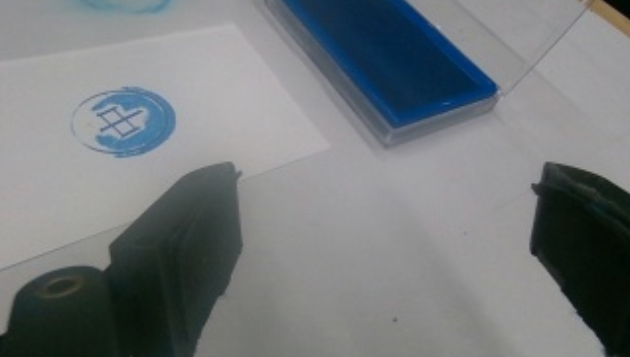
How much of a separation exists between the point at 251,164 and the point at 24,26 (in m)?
0.138

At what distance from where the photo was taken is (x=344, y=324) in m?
0.159

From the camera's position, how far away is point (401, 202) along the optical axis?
201 mm

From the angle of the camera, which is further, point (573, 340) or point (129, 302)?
point (573, 340)

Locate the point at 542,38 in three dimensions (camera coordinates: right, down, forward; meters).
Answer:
(0.134, -0.083, 0.242)

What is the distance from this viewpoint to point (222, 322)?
0.501 feet

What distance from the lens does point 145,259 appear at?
0.214 feet

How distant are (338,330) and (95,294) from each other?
11.0cm

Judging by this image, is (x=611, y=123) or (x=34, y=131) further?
(x=611, y=123)

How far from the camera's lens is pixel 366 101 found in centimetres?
22.3

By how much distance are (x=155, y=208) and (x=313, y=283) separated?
0.329 feet

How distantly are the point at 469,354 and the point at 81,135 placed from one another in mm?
183

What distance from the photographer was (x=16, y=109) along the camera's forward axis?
194 millimetres

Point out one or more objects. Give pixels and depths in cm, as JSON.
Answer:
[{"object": "stamped card", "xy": [97, 139], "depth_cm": 19.2}]

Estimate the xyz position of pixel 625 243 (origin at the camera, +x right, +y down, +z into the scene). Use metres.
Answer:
(0.051, 0.011, 0.066)

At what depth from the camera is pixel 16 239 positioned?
0.524ft

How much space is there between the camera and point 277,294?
162mm

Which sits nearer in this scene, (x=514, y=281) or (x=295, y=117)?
(x=514, y=281)
